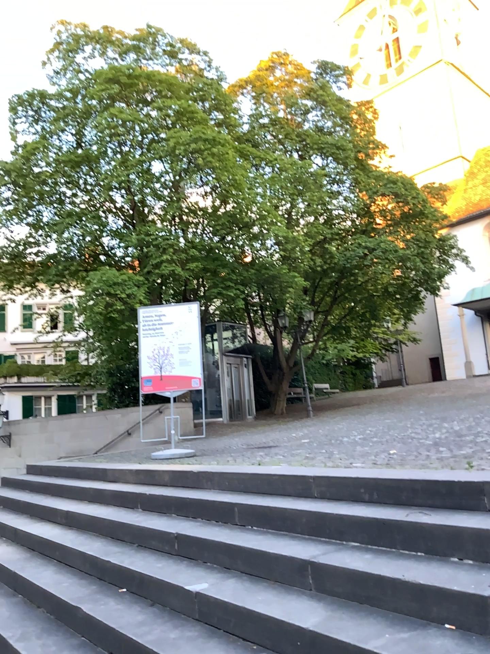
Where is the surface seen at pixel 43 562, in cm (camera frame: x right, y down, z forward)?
(-158, 191, 427)

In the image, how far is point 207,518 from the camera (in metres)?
3.92

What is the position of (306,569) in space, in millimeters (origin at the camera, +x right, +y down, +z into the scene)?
(301, 1206, 2619)

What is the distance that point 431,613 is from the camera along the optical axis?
2.11 metres

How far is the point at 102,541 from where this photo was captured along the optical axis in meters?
4.16

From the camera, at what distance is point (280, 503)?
11.0ft

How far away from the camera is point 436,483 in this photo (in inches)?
110

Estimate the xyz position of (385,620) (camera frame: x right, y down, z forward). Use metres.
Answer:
(0.56, 1.19, 2.14)

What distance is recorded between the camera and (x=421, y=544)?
2531 millimetres

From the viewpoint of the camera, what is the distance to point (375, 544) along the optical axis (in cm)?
272

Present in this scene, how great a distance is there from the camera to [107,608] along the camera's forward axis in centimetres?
309

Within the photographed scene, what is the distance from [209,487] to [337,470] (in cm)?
125

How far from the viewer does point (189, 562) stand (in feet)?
10.9

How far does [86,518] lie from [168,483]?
747 millimetres
